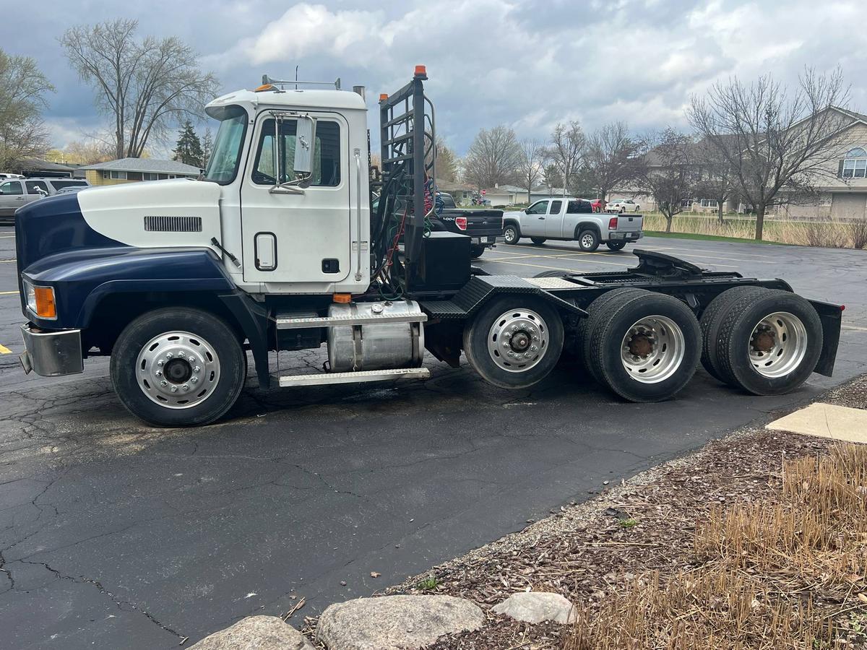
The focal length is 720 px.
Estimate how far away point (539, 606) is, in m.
3.359
